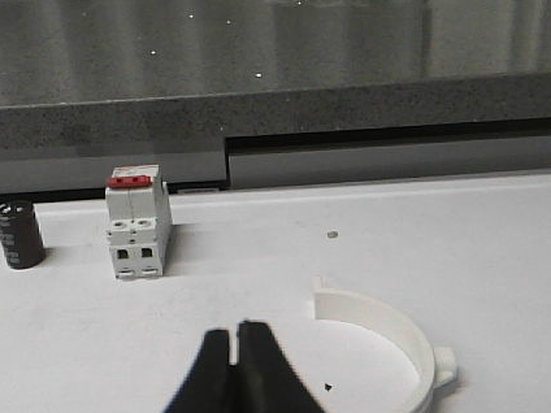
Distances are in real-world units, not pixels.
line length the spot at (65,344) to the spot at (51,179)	8.3 inches
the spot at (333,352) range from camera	15.4 inches
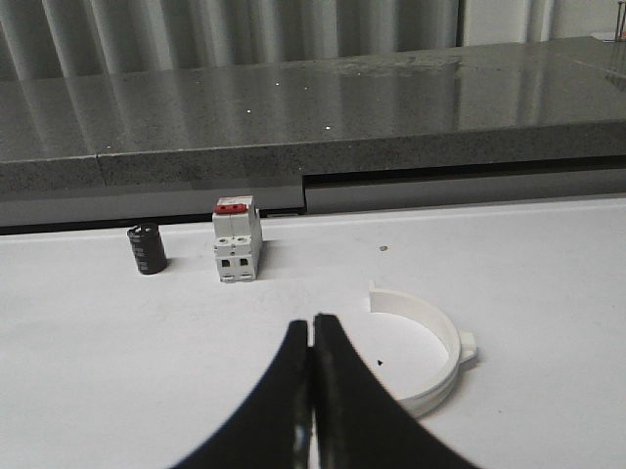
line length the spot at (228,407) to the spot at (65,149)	15.8 inches
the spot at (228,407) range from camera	13.2 inches
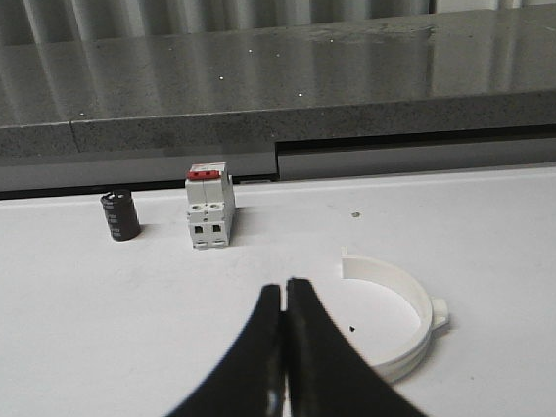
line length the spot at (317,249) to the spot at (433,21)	28.6 inches
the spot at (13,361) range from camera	14.4 inches
